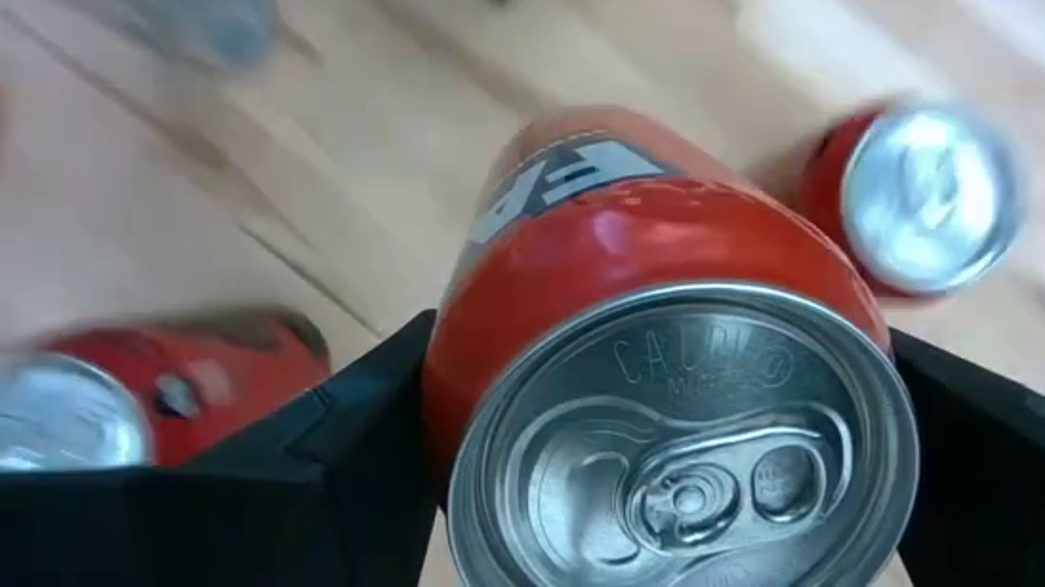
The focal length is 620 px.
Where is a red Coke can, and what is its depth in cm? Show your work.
Location: (908, 193)
Edge pixels: (847, 118), (989, 267)
Size in pixels = sqrt((989 - 847)^2 + (267 - 118)^2) = 206 px
Actual size: about 5.9 cm
Depth = focal length * actual size / size in pixels = 620 * 5.9 / 206 = 17.8 cm
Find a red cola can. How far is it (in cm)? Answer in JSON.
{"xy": [668, 406], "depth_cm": 6.5}
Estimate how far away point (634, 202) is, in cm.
7.1
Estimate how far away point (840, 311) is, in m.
0.066
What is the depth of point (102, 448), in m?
0.164
